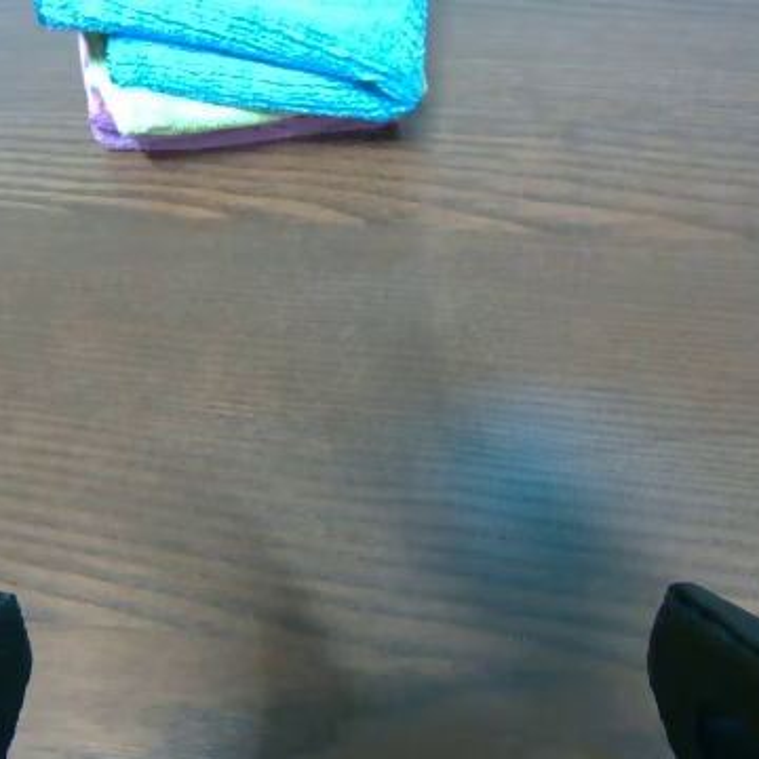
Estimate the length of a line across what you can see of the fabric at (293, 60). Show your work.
Actual size ~ 13.2 cm
Edge pixels: (108, 60), (422, 60)
Size in pixels = 422 - 108 = 314 px
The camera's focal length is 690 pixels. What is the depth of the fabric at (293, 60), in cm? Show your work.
Depth = focal length * actual size / size in pixels = 690 * 13.2 / 314 = 29.0 cm
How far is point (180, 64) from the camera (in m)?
0.28
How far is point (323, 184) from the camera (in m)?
0.32
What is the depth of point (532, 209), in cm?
30.0
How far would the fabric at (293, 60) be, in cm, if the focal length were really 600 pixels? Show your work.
Depth = focal length * actual size / size in pixels = 600 * 13.2 / 314 = 25.2 cm
